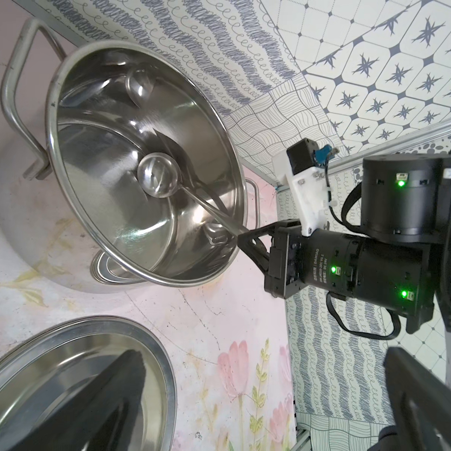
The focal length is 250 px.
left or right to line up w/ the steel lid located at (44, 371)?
Left.
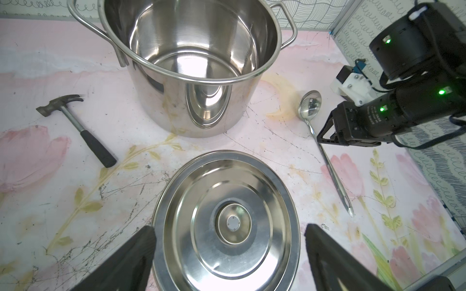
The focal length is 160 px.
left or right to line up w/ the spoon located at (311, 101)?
Right.
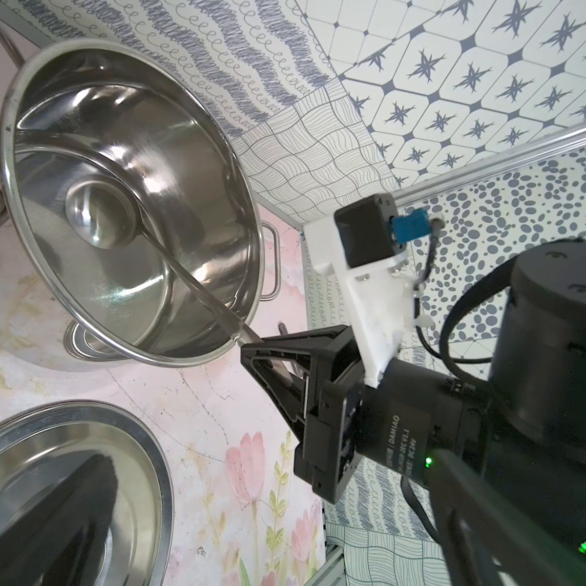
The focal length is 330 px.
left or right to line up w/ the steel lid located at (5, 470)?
Left.
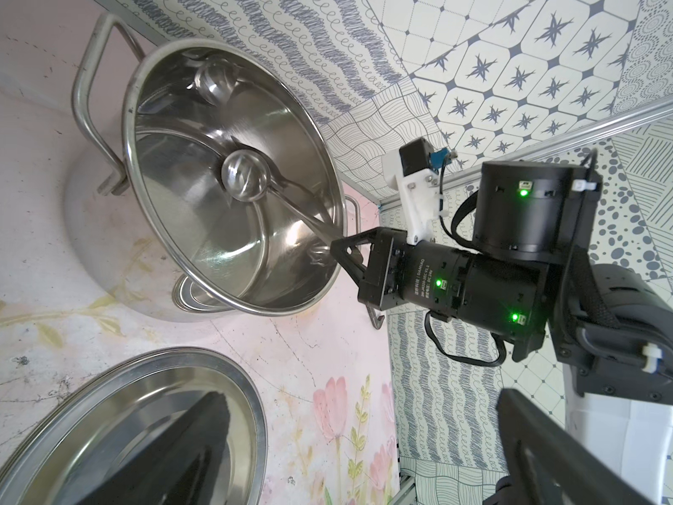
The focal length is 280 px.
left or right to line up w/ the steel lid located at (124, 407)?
Left.
